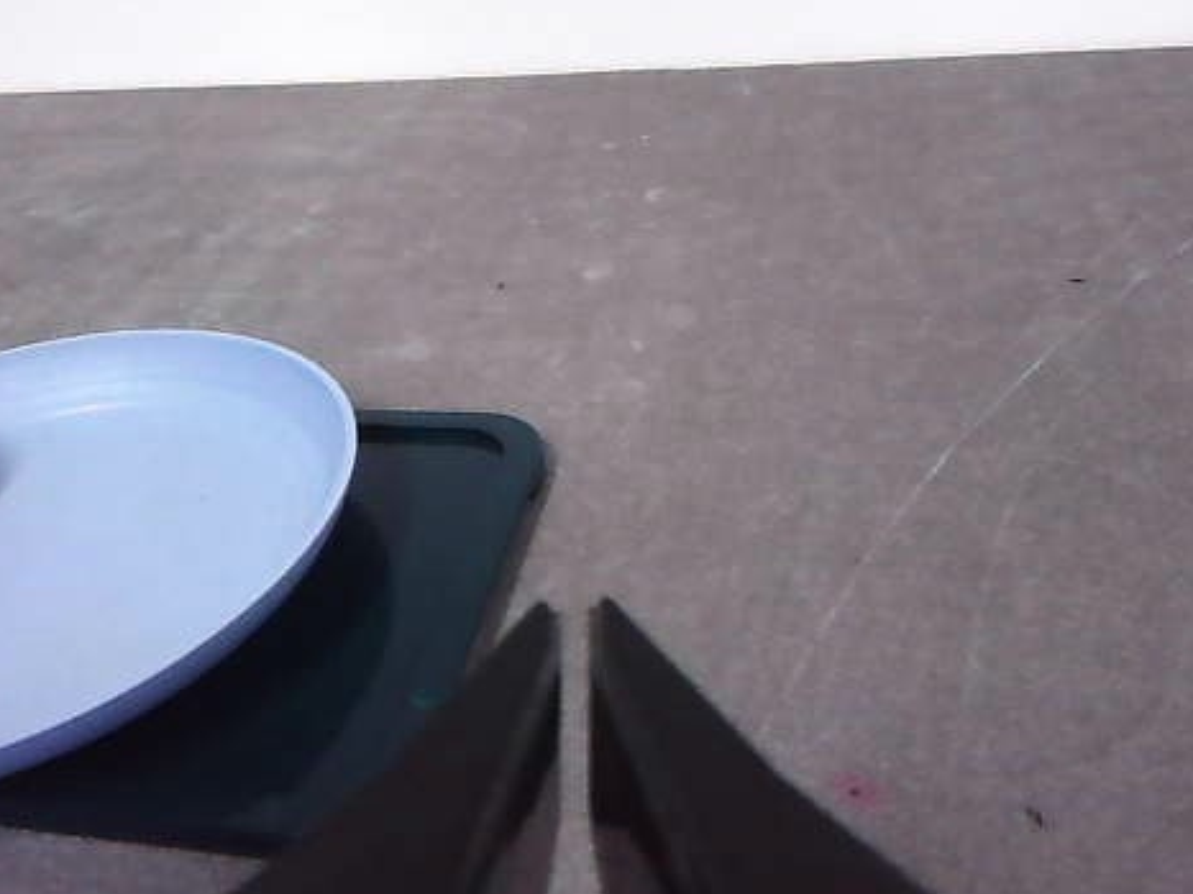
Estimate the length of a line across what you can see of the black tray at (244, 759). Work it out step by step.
True span ~ 16.3 cm
Opposite edges: (89, 834), (542, 442)
Apparent span = sqrt((542 - 89)**2 + (834 - 442)**2) = 599 px
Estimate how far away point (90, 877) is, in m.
0.253
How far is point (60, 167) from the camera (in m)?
0.643
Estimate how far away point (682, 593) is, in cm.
31.3
